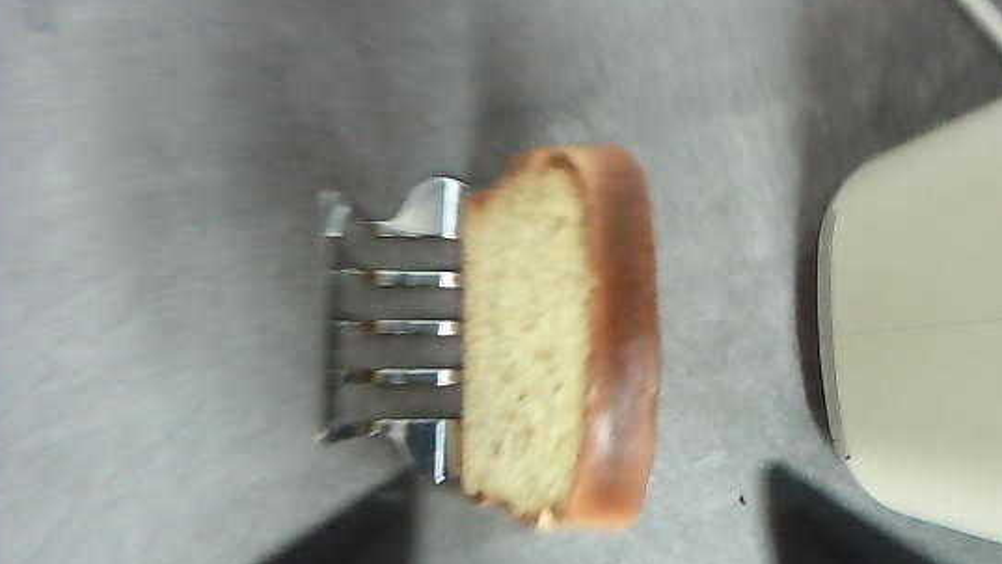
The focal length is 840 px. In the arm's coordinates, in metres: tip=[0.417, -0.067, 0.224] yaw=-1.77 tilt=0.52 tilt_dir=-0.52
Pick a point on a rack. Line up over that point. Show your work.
Rack: pixel (384, 332)
Going straight down, the gripper lands at: (530, 469)
Offset right in the image ≈ -0.046 m
Offset up in the image ≈ 0.049 m
Image right, in the arm's axes = (cos(yaw), sin(yaw)) = (cos(-1.77), sin(-1.77)) = (-0.198, -0.980)
Image up, in the arm's axes = (-sin(yaw), cos(yaw)) = (0.980, -0.198)
Move = offset right * image right + offset up * image up = -0.046 * (-0.198, -0.980) + 0.049 * (0.980, -0.198) = (0.057, 0.035) m
Goal = tip + move = (0.417, -0.067) + (0.057, 0.035) = (0.474, -0.032) m
Length of the move = sqrt(0.057^2 + 0.035^2) = 0.067 m
Lined up to begin with (within 0.02 m)? 0.067 >= 0.02, so no
